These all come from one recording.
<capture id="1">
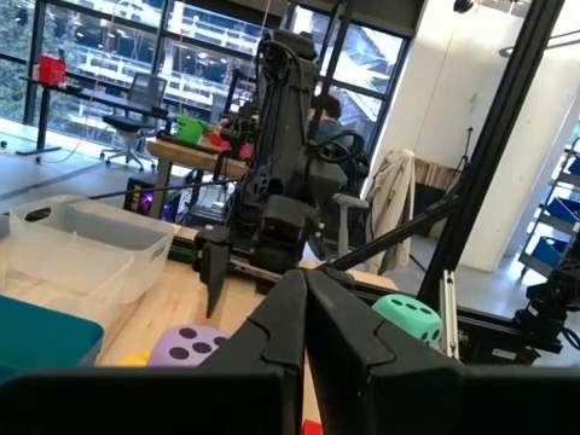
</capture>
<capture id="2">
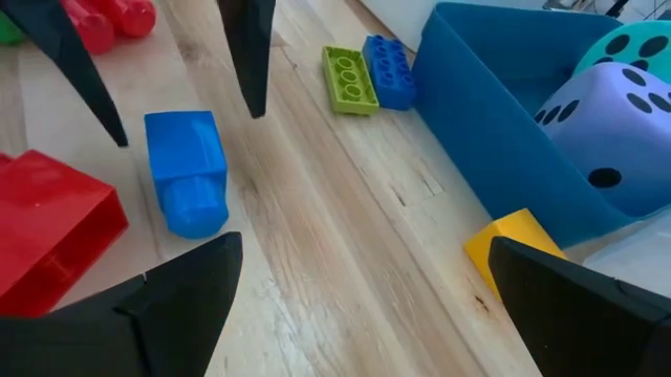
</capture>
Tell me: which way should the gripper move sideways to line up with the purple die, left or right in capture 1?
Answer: left
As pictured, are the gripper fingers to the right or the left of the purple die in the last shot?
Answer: left
